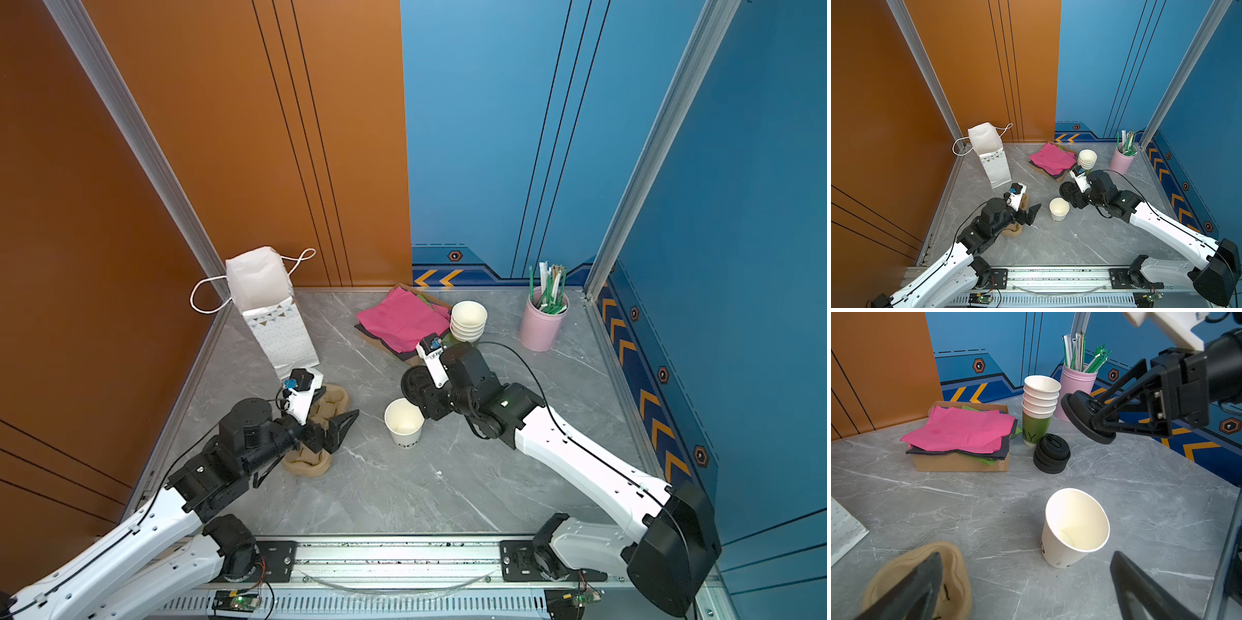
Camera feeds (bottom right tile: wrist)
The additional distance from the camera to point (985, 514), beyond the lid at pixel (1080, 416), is 0.114 m.
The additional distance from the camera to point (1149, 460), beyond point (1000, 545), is 0.238 m.
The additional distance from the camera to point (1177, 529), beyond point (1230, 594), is 0.074 m.
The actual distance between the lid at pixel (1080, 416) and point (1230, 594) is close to 0.392 m.
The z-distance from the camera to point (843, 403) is 0.395 m.
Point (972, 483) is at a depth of 0.383 m.
